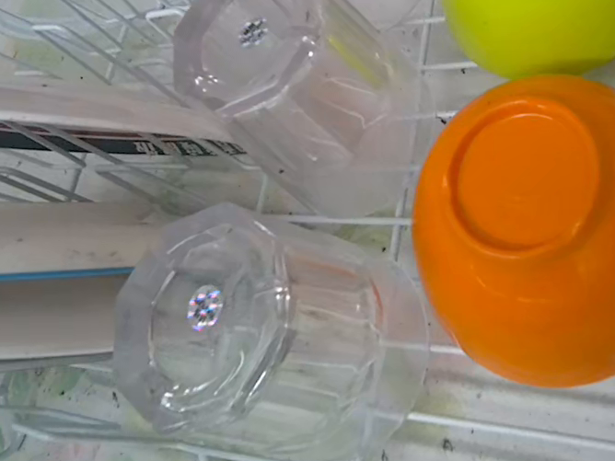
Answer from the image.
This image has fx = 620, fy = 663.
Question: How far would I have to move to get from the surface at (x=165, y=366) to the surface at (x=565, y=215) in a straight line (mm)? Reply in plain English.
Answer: The surface at (x=165, y=366) and the surface at (x=565, y=215) are 131 millimeters apart.

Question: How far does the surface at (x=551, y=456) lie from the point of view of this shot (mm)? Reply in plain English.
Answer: The surface at (x=551, y=456) appears at a camera distance of 242 millimeters.

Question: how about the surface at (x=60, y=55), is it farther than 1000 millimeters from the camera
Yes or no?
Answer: no

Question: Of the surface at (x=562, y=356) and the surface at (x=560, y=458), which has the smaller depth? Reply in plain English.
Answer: Measured from the camera, the closer of the surface at (x=562, y=356) and the surface at (x=560, y=458) is the surface at (x=562, y=356).

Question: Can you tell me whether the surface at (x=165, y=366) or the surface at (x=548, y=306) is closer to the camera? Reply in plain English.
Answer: Between the surface at (x=165, y=366) and the surface at (x=548, y=306), the lens is nearest to the surface at (x=548, y=306).

